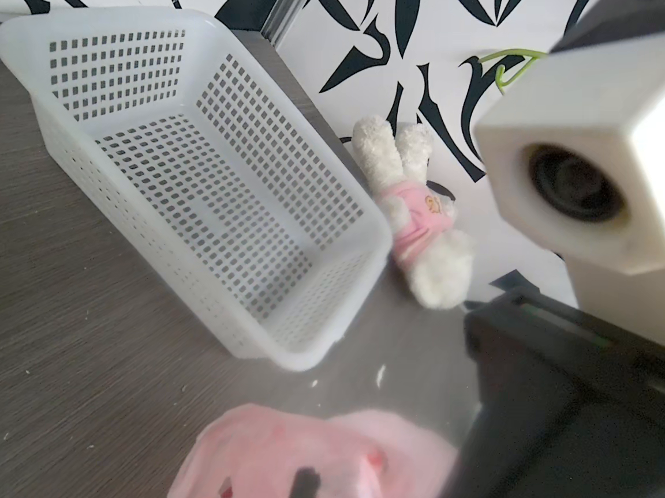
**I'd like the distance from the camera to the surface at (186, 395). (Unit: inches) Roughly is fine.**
approx. 13 inches

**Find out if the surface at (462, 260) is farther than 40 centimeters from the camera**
yes

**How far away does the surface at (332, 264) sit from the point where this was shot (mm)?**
approx. 513 millimeters

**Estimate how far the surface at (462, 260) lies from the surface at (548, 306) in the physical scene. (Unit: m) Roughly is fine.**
approx. 0.50 meters

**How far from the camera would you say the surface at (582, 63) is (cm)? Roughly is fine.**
approx. 7 centimeters

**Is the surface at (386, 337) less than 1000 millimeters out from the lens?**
yes

